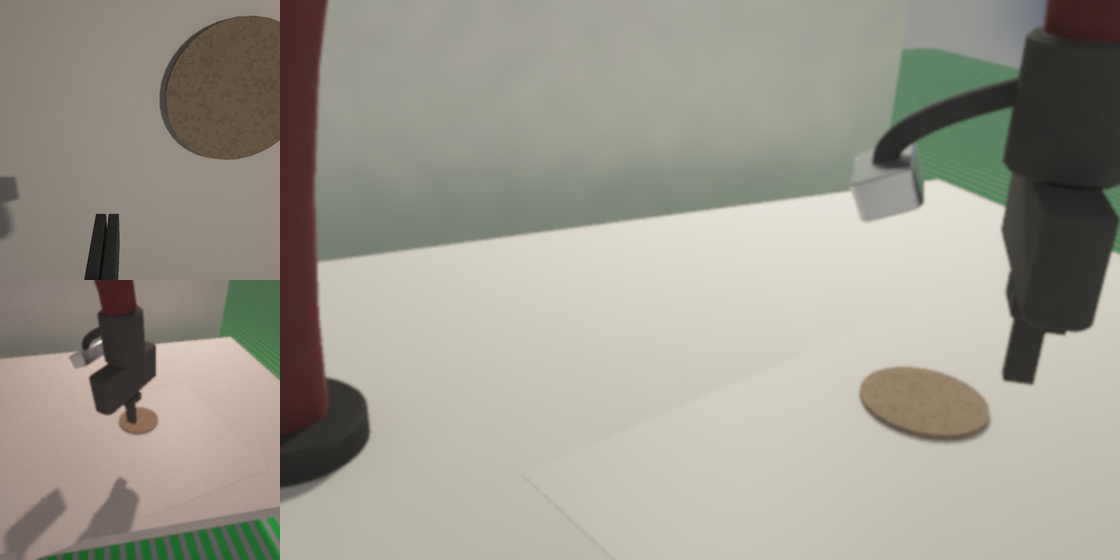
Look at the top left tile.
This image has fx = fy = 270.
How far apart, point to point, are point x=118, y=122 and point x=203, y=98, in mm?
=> 54 mm.
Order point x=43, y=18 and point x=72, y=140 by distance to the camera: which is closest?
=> Point x=43, y=18.
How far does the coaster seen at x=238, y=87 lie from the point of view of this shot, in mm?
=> 163 mm.
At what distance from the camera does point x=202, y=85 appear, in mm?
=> 161 mm.
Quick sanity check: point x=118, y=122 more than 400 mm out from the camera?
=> No.
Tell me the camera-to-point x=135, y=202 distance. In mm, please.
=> 198 mm.
